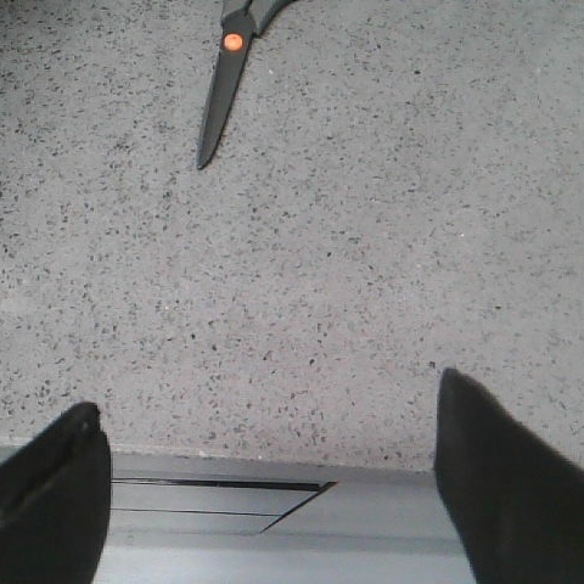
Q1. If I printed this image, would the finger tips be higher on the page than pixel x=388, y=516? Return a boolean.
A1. true

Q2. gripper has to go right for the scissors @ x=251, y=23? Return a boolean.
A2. false

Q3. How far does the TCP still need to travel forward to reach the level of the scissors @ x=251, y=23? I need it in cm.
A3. 25.9

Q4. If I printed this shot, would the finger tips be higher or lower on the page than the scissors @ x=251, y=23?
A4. lower

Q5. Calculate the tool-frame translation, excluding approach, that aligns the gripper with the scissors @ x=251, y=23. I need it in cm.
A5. 1.3 left and 8.5 up

